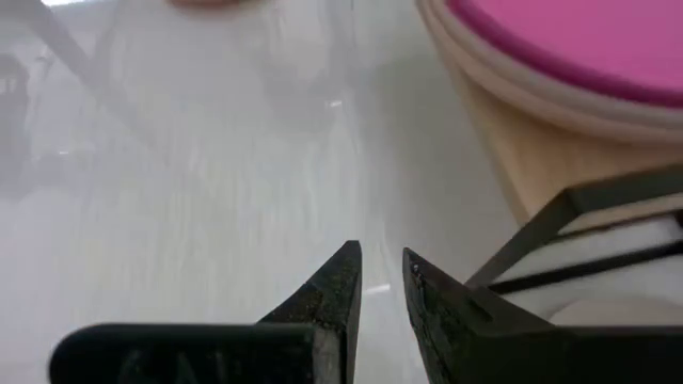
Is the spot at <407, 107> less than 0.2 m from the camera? no
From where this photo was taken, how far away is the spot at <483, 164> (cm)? approximately 32.1 cm
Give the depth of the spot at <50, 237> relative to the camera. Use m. approximately 0.313 m
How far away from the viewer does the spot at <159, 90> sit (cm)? approximately 39.0 cm
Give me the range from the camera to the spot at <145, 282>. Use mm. approximately 289 mm
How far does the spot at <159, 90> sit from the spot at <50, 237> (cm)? approximately 18.6 cm
